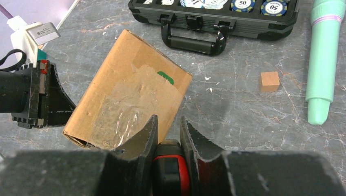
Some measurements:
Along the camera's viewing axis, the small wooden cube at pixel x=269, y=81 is 281 mm out.
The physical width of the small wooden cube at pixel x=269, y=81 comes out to 28 mm.
